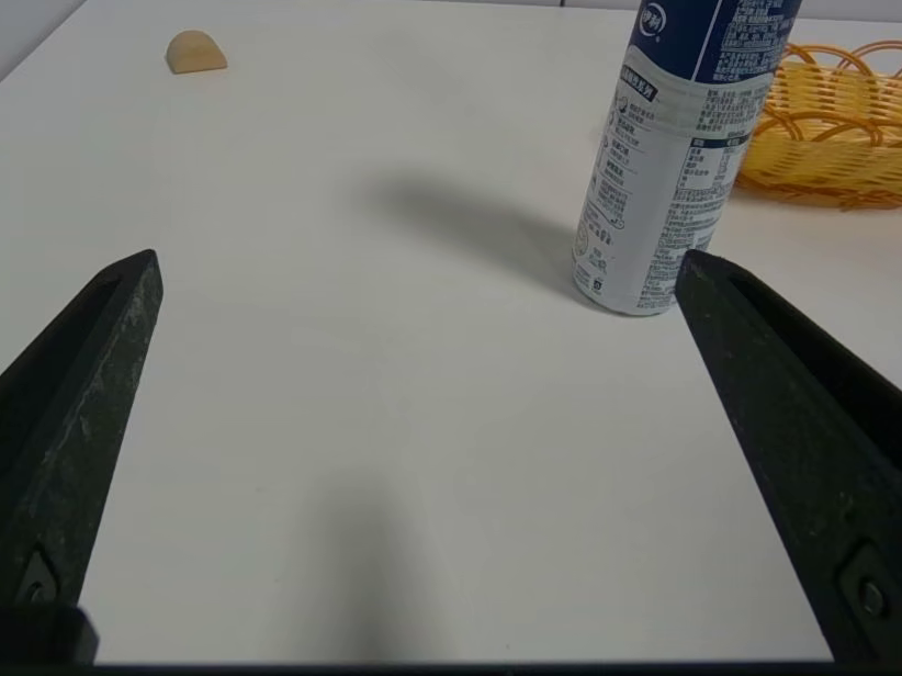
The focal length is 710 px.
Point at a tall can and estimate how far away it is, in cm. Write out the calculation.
Position in the image: (701, 105)
Opposite edges: (622, 61), (760, 112)
Size in the image = √((760 - 622)² + (112 - 61)²) = 147 px
Real size ≈ 4.8 cm
Depth = focal length · real size / size in the image = 710 · 4.8 / 147 = 23.2 cm
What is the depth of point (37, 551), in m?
0.075
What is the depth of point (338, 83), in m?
0.461
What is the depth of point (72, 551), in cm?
8.3
